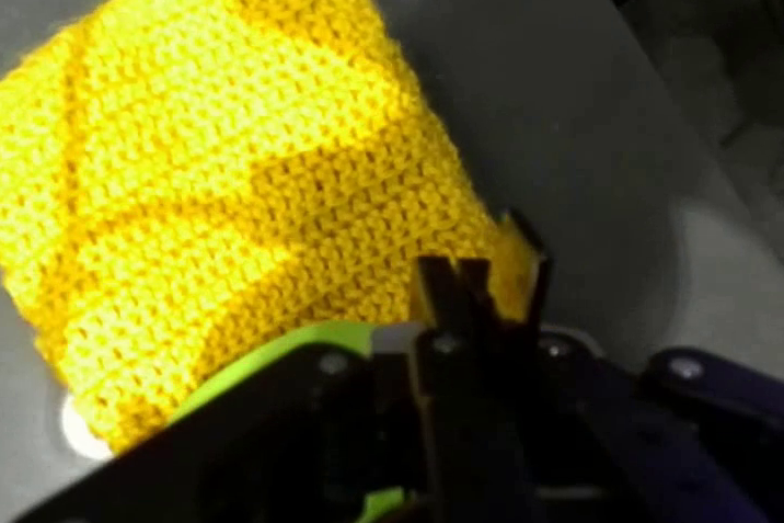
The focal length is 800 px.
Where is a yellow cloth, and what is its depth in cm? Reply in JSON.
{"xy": [204, 155], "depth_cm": 29.5}
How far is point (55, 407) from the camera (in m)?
0.308
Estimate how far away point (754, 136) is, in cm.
125.6
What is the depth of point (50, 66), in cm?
28.9
